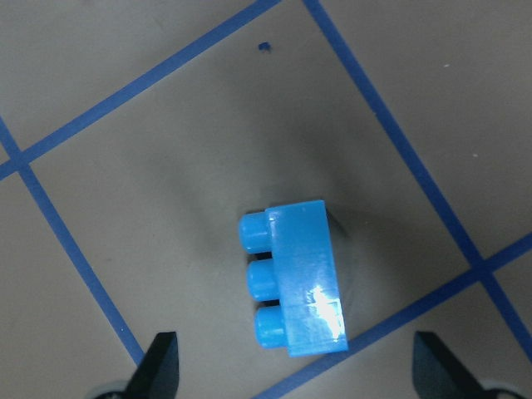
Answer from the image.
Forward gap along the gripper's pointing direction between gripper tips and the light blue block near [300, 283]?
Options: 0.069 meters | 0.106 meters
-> 0.069 meters
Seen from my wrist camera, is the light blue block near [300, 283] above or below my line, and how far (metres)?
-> 0.001 meters up.
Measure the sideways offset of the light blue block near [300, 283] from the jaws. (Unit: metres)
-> 0.006 meters to the right.
